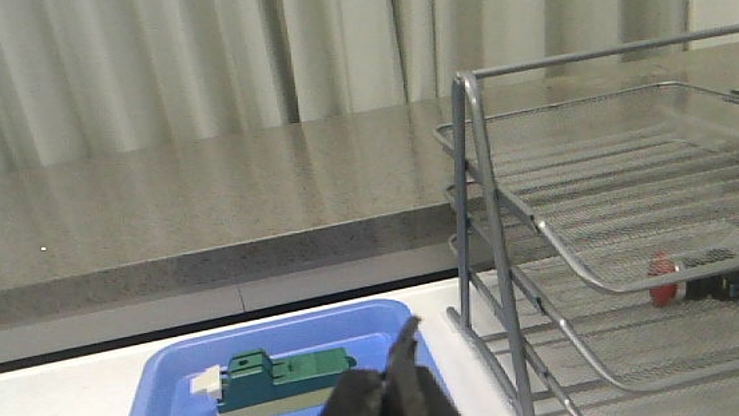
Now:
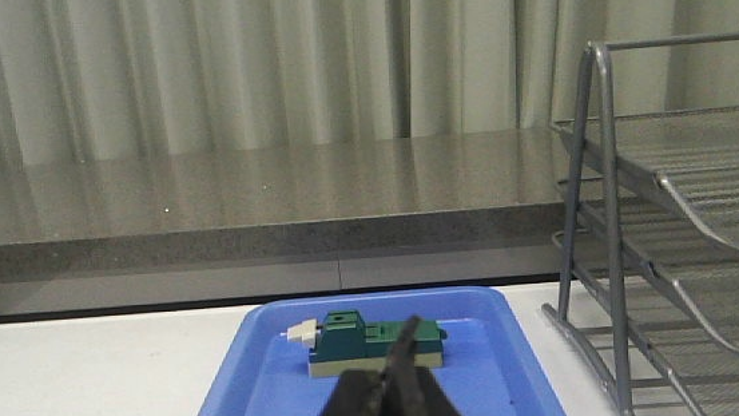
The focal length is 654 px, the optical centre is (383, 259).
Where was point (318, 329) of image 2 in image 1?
[223, 376]
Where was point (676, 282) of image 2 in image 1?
[564, 324]
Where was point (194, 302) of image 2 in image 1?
[89, 346]
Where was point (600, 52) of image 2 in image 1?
[469, 83]
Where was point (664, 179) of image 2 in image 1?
[541, 223]
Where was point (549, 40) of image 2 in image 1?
[428, 10]
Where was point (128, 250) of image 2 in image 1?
[6, 304]
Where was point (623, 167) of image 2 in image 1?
[503, 200]
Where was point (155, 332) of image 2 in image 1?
[50, 389]
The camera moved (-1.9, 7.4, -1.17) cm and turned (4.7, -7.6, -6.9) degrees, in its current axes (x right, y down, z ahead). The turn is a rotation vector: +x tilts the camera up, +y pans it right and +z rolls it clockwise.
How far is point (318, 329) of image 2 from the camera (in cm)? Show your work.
Match in image 1: (223, 376)
Lens distortion: small
Corrected for the turn = (223, 376) rotated by (-4.7, 7.6, 6.9) degrees = (295, 414)
Parallax in y = 414 - 329 = 85 px
Pixels from centre = 414 - 259 = 155 px
Depth = (focal length * move down - pixels from centre * move ahead) / parallax = (654 * 7.4 - 155 * (-1.17)) / 85 = (4839.6 - (-181.35)) / 85 = 5020.95 / 85 = 59.1 cm
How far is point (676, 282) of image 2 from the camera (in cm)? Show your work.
Match in image 1: (564, 324)
Lens distortion: small
Corrected for the turn = (564, 324) rotated by (-4.7, 7.6, 6.9) degrees = (651, 411)
Parallax in y = 411 - 282 = 129 px
Pixels from centre = 411 - 259 = 152 px
Depth = (focal length * move down - pixels from centre * move ahead) / parallax = (654 * 7.4 - 152 * (-1.17)) / 129 = (4839.6 - (-177.84)) / 129 = 5017.44 / 129 = 38.9 cm
